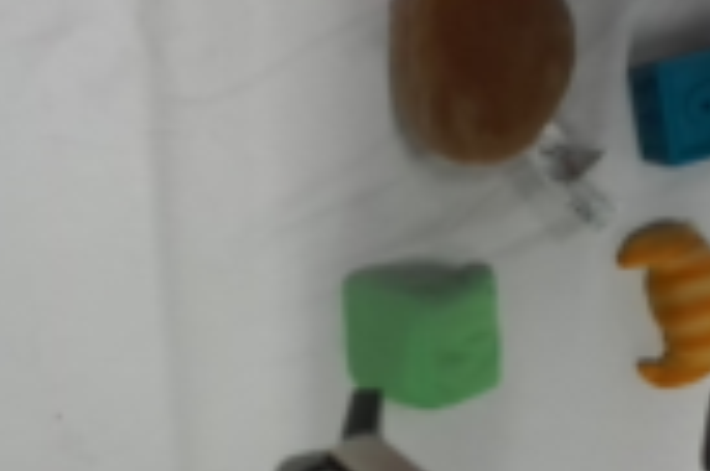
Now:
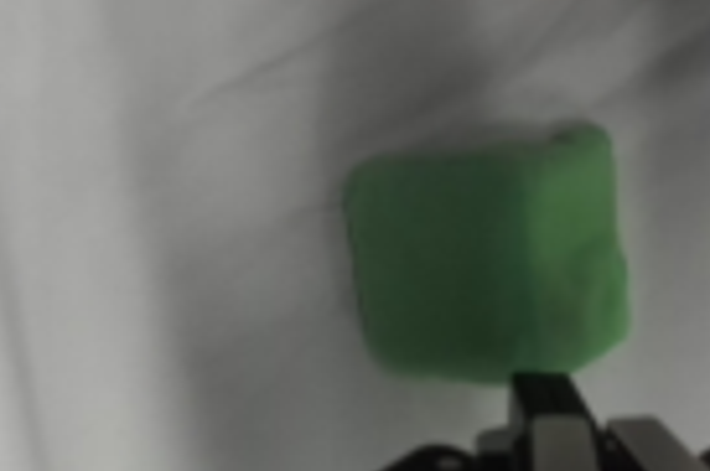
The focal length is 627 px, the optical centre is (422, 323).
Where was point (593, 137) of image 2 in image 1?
[484, 274]
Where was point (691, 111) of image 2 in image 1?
[549, 263]
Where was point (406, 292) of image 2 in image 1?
[369, 347]
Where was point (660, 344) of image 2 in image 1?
[520, 389]
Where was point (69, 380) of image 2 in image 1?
[186, 365]
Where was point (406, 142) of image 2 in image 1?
[382, 262]
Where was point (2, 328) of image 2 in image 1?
[155, 333]
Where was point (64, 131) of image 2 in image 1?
[200, 238]
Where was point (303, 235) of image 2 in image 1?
[319, 305]
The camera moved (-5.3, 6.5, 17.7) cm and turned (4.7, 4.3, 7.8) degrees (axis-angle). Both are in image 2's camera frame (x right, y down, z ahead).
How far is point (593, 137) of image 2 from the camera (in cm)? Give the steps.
Same point in image 1: (484, 274)
Lens distortion: small
Without the rotation = (484, 274) rotated by (-4.7, -4.3, -7.8) degrees = (433, 321)
Disparity in y = 321 - 137 = 184 px
Pixels from centre = 321 - 323 = -2 px
Depth = (focal length * move down - pixels from centre * move ahead) / disparity = (627 * 6.5 - (-2) * 17.7) / 184 = (4075.5 - (-35.4)) / 184 = 4110.9 / 184 = 22.3 cm
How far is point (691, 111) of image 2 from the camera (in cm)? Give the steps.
Same point in image 1: (549, 263)
Lens distortion: small
Without the rotation = (549, 263) rotated by (-4.7, -4.3, -7.8) degrees = (495, 302)
Disparity in x = 495 - 691 = -196 px
Pixels from centre = 495 - 422 = 73 px
Depth = (focal length * move right - pixels from centre * move ahead) / disparity = (627 * (-5.3) - 73 * 17.7) / (-196) = (-3323.1 - 1292.1) / (-196) = -4615.2 / (-196) = 23.5 cm
